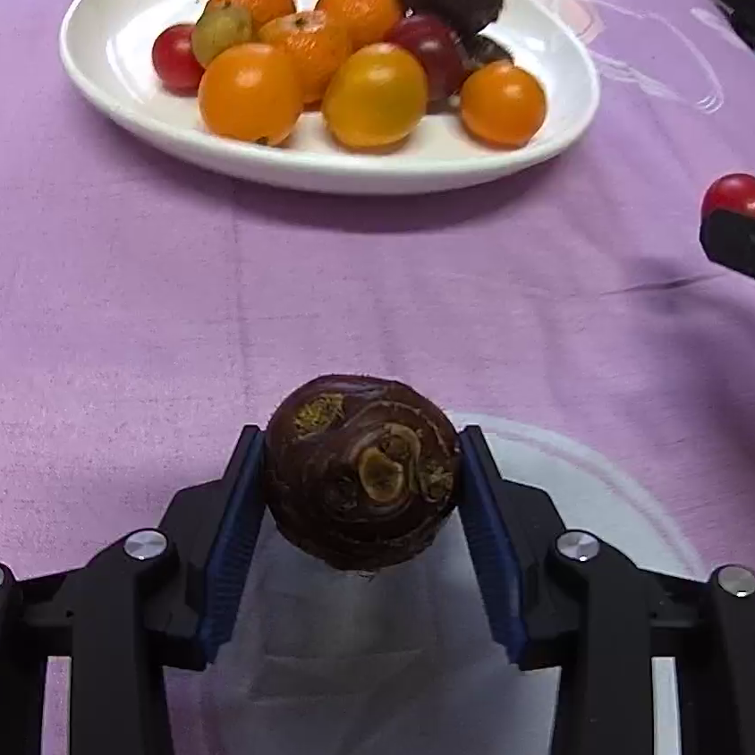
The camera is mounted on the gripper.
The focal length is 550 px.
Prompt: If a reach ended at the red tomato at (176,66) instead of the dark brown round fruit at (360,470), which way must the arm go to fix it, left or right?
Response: right

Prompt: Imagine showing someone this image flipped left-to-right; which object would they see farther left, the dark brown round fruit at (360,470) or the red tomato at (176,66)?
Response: the dark brown round fruit

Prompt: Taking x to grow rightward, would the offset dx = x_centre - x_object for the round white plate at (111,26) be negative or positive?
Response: positive

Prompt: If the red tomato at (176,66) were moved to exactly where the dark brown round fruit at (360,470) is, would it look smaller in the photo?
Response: no

